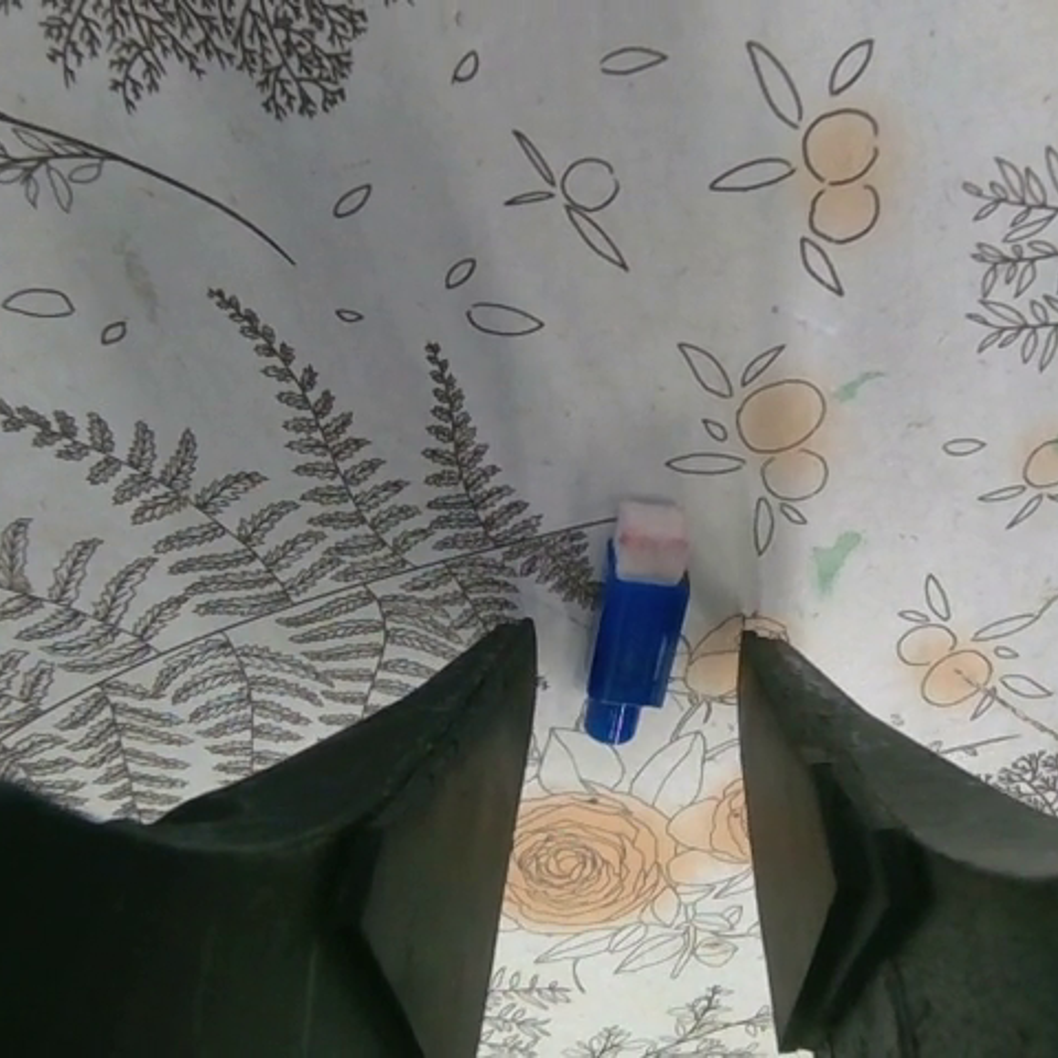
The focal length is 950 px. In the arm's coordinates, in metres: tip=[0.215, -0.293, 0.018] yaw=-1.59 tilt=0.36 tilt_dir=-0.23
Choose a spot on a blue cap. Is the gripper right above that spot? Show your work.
Blue cap: pixel (646, 607)
Where the gripper would land: (627, 658)
Offset right in the image ≈ 0.003 m
Offset up in the image ≈ 0.011 m
Image right, in the arm's axes = (cos(yaw), sin(yaw)) = (cos(-1.59), sin(-1.59)) = (-0.019, -1.000)
Image up, in the arm's axes = (-sin(yaw), cos(yaw)) = (1.000, -0.019)
Move = offset right · image right + offset up · image up = 0.003 · (-0.019, -1.000) + 0.011 · (1.000, -0.019) = (0.011, -0.003) m
Goal = tip + move = (0.215, -0.293) + (0.011, -0.003) = (0.226, -0.296) m
Length of the move = √(0.011² + (-0.003)²) = 0.011 m
Lined up (within 0.02 m)? 0.011 < 0.02, so yes
